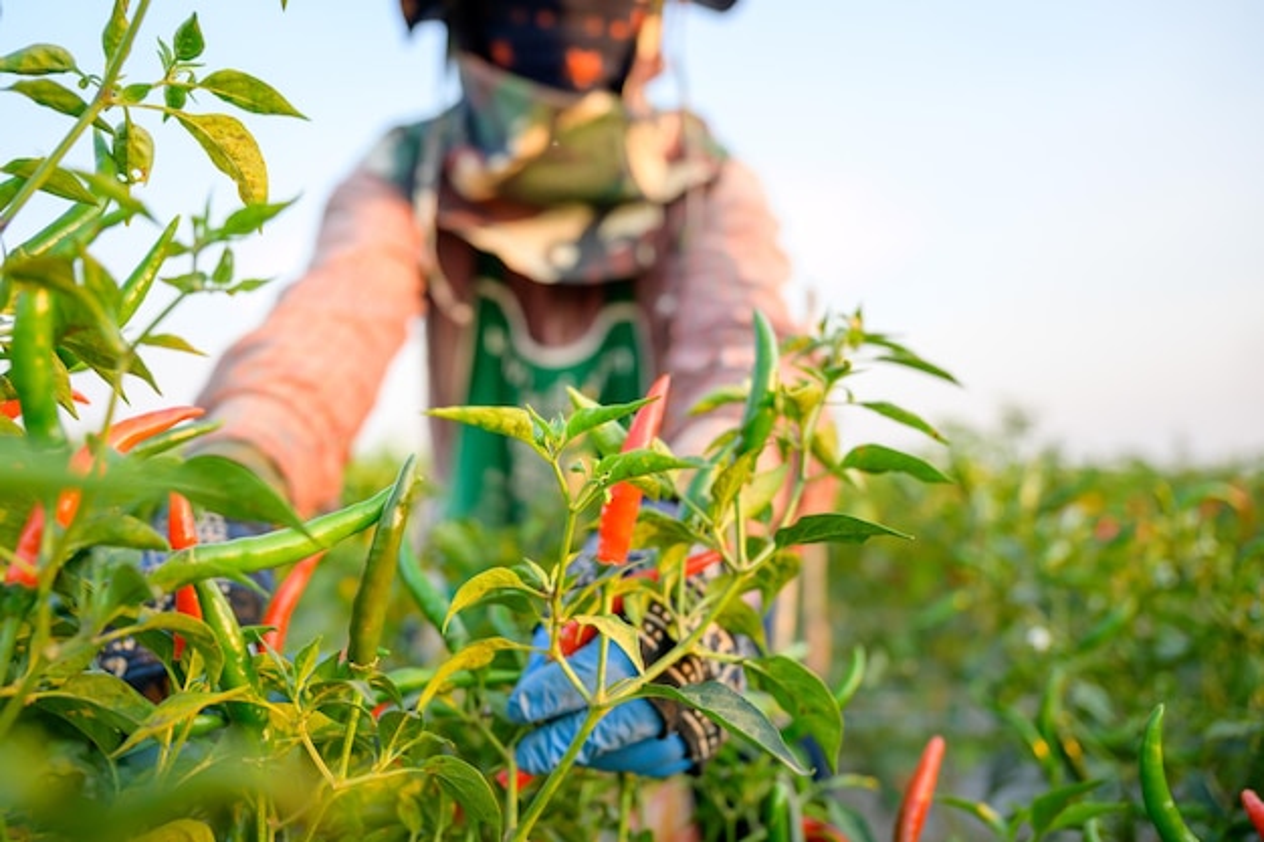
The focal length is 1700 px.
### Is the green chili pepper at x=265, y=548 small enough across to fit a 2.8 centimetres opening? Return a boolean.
true

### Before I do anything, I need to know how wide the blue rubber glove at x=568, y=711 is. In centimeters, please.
9.4

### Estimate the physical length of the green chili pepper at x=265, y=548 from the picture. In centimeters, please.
9.2

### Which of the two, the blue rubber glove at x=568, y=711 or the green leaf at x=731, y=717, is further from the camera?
blue rubber glove

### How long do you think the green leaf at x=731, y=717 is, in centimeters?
7.3

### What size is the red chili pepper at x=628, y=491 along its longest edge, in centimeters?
8.3

